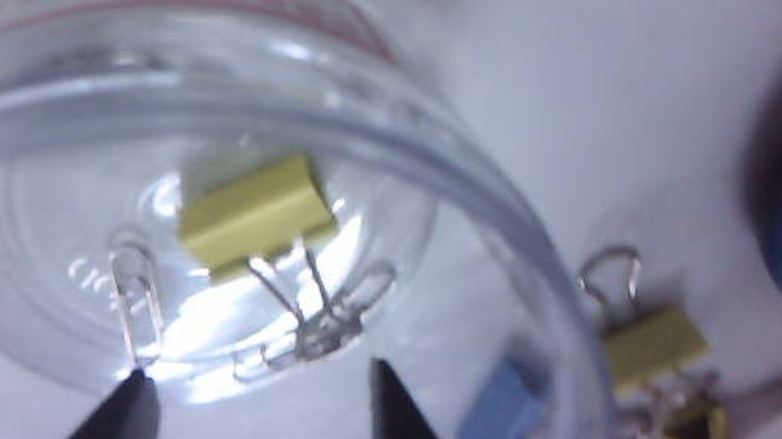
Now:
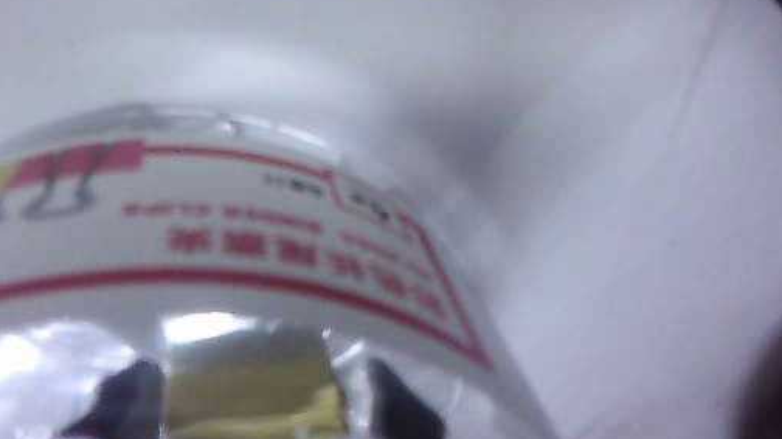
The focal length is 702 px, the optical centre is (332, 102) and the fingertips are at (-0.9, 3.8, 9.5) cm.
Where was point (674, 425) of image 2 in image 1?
[686, 198]
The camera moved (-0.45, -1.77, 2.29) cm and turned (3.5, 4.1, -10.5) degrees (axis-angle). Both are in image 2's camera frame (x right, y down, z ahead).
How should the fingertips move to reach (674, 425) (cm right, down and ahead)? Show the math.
Match in image 1: (686, 198)
Lens distortion: small
Corrected for the turn = (686, 198) rotated by (-3.5, -4.1, 10.5) degrees = (603, 296)
Parallax in y = 296 − 425 = -129 px
Pixels from centre = 296 − 102 = 194 px
Depth = (focal length × move down − pixels from centre × move ahead) ÷ parallax = (702 × (-1.77) − 194 × 2.29) ÷ (-129) = (-1242.54 − 444.26) ÷ (-129) = -1686.8 ÷ (-129) = 13.1 cm
Right of the camera = (x − centre x) × depth ÷ focal length = (674 − 332) × 13.1 ÷ 702 = 6.4 cm
Down from the camera = (y − centre y) × depth ÷ focal length = (425 − 102) × 13.1 ÷ 702 = 6.0 cm
From the fingertips = (right, down, depth) − fingertips = (6.4, 6.0, 13.1) − (-0.9, 3.8, 9.5) = (7.3, 2.2, 3.6) cm
Would the fingertips close on that exact spot? no
